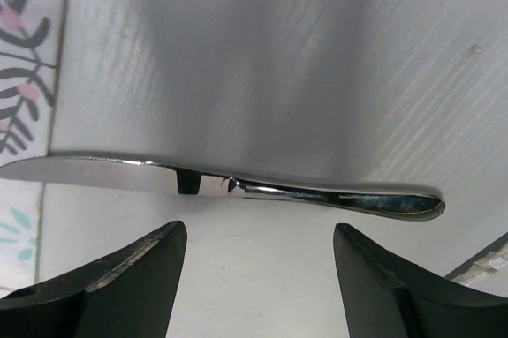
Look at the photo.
* **L/R offset to the knife @ (x=95, y=171) (mm; positive means left):** 65
* **fingertip plane to the knife @ (x=95, y=171) (mm):** 10
